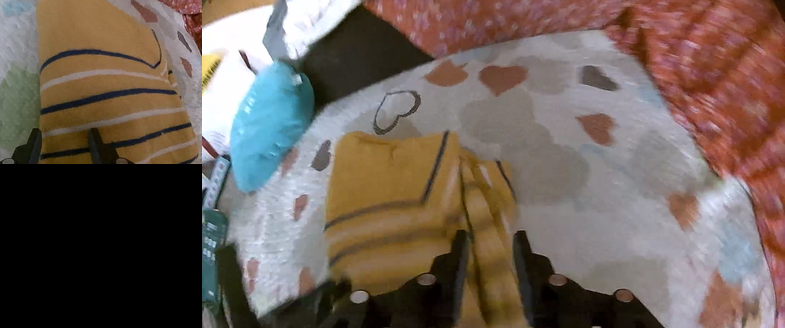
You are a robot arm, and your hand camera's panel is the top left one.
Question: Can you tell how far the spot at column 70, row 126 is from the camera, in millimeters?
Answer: approximately 115 mm

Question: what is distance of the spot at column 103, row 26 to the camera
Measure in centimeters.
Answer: approximately 16.3 cm

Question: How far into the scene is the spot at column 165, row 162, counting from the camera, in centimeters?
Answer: approximately 13.8 cm

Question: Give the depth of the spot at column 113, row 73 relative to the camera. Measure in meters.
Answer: approximately 0.138 m

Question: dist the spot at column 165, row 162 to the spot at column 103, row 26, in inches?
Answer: approximately 6.2 in

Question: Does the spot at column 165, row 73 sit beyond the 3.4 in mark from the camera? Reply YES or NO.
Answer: YES

